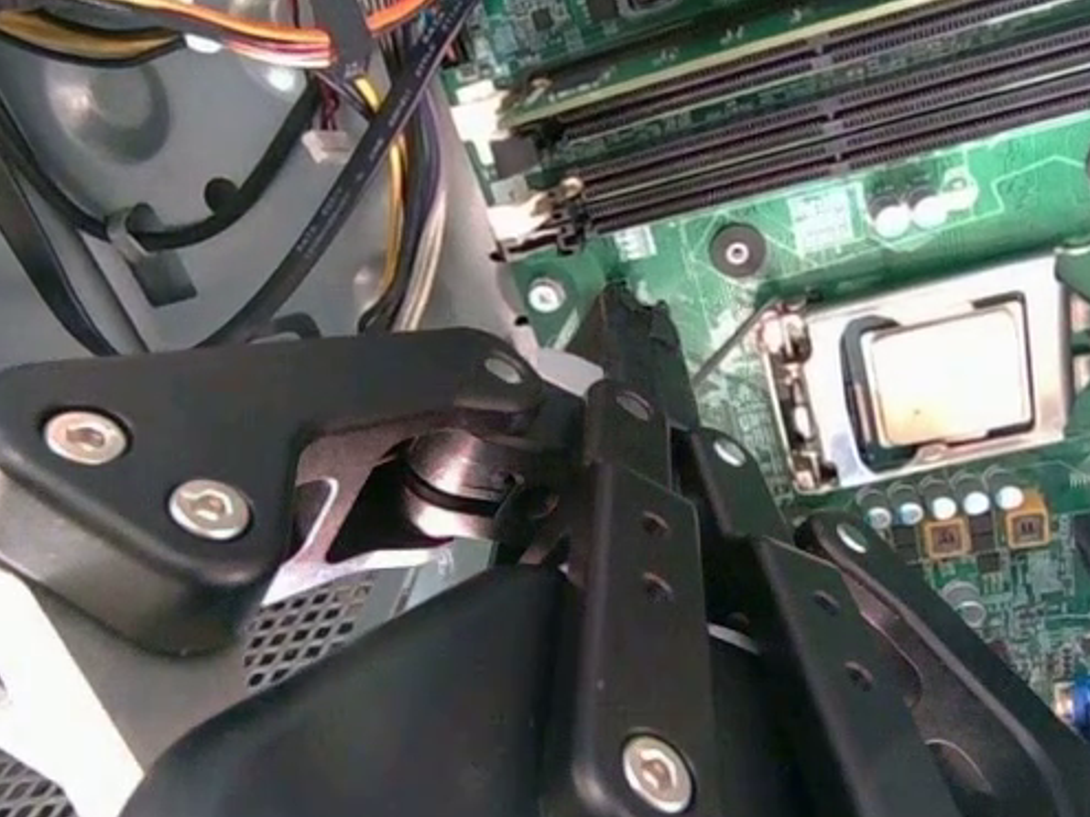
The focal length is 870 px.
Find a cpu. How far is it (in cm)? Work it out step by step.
Location: (947, 375)
Edges: (868, 392), (1026, 364)
Size in the image = √((1026 − 868)² + (392 − 364)²) = 160 px
Actual size ≈ 3.3 cm
Distance from the camera = focal length × actual size ÷ size in the image = 870 × 3.3 ÷ 160 = 17.9 cm
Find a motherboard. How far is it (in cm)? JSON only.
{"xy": [1088, 210], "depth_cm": 17.6}
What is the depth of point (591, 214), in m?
0.185
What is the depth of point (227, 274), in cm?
22.5
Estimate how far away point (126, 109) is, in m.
0.207
